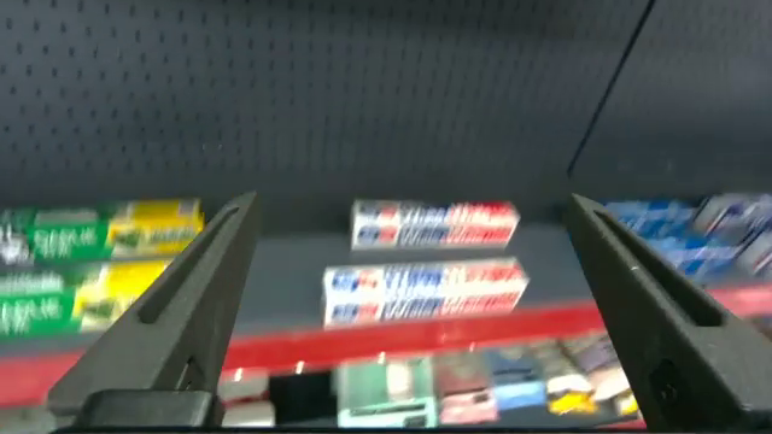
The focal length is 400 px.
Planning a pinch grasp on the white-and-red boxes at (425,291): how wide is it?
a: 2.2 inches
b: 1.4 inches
a
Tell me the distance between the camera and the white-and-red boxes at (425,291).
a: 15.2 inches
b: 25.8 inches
a
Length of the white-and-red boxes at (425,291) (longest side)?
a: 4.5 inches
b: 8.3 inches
b
